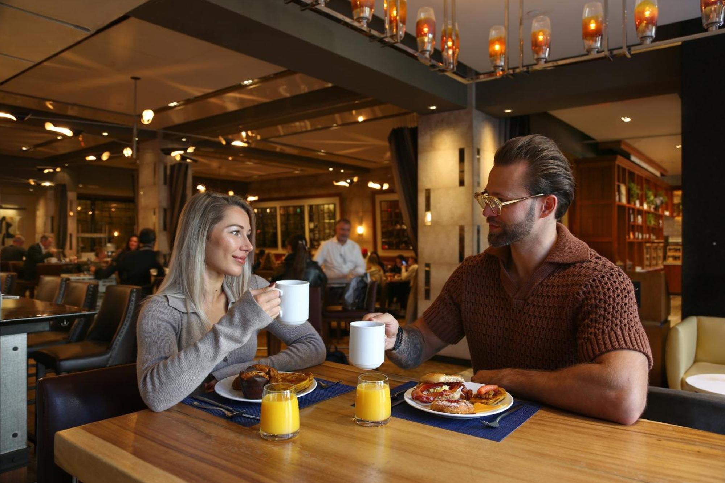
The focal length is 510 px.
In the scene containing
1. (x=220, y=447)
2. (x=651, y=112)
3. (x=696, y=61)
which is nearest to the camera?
(x=220, y=447)

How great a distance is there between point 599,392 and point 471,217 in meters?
4.49

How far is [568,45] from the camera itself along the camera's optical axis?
4.79 m

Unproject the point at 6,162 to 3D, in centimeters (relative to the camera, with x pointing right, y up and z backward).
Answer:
(-775, 173, -1107)

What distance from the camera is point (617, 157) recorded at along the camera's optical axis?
887cm

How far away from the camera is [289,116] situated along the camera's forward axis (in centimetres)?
672

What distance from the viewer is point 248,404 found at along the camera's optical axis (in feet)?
4.63

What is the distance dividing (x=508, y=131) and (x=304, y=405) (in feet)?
18.1

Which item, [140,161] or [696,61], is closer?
[696,61]

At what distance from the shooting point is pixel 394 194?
12.7m

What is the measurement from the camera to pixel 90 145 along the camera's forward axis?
32.1 feet

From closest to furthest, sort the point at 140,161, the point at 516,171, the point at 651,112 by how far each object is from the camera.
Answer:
the point at 516,171, the point at 651,112, the point at 140,161

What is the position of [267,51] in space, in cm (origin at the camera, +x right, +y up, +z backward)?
(-71, 141, -377)

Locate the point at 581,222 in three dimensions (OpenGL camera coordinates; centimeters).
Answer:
(405, 36, -940)

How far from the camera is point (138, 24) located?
14.4 feet

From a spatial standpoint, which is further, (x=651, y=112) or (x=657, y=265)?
(x=657, y=265)

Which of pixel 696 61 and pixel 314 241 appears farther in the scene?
pixel 314 241

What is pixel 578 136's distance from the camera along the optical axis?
27.3 feet

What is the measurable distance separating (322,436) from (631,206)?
10.2 metres

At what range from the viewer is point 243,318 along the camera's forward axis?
1.40m

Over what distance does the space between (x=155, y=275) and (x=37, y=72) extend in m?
2.78

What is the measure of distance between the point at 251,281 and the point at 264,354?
161 inches

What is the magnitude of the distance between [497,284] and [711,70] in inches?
148
